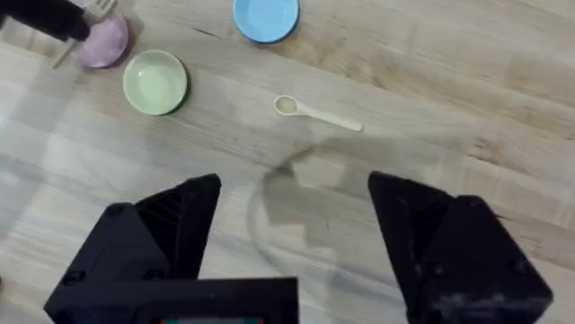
Input: What's the camera depth reading for pixel column 294, row 234?
Output: 0.408 m
Input: 0.3 m — is the wooden spoon at column 316, row 112 closer than that to the camera? (yes/no)
Output: no
Input: how far away is pixel column 199, row 104 from the camera in this shot
Output: 0.411 m
Input: How far apart are the wooden spoon at column 316, row 112 and pixel column 437, row 85 in real space, point to point?
Output: 0.150 m
Input: Check: pixel column 379, row 26 nearer than 0.87 m to camera? (yes/no)
Output: yes
Input: Guess how far pixel column 437, row 85 is from the lens.
Output: 0.398 m
Input: Pixel column 119, row 58 closer than 0.33 m to the lens? (yes/no)
Output: no
Input: I want to know how far pixel column 550, row 191 is from the camera.
Output: 0.395 m
